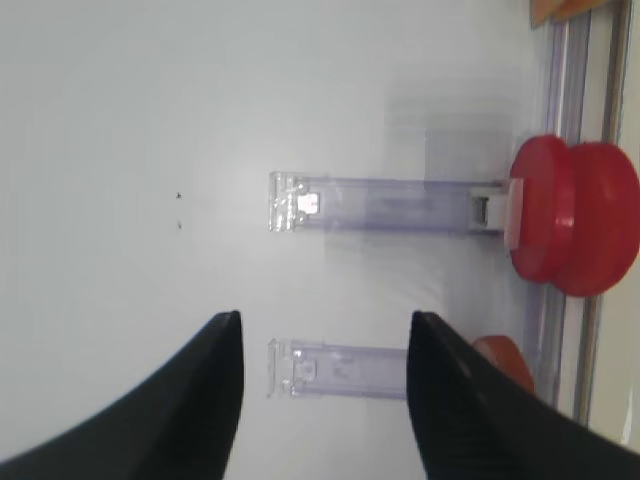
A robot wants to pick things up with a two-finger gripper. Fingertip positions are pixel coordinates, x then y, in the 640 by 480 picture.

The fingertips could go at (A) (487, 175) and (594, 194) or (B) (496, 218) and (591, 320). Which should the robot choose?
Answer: A

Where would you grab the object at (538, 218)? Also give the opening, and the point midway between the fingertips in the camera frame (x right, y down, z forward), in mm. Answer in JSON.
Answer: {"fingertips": [[500, 251], [578, 140]], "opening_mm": 68, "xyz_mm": [114, -11, 258]}

